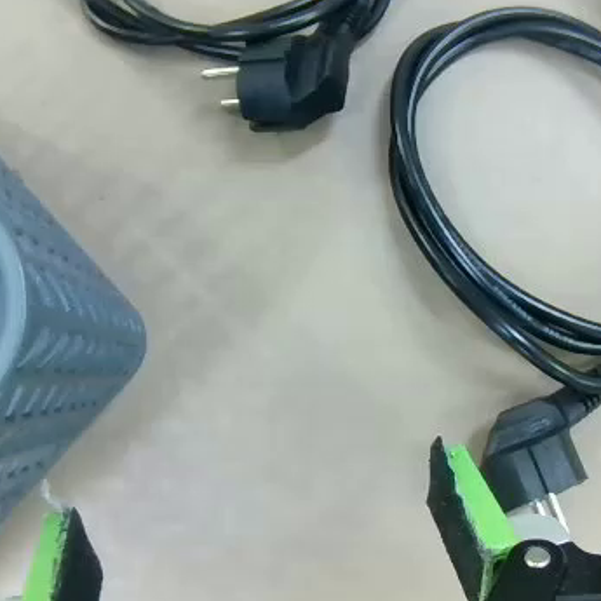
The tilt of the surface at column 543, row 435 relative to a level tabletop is 24°.
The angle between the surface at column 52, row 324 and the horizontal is 84°.
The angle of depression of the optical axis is 84°.
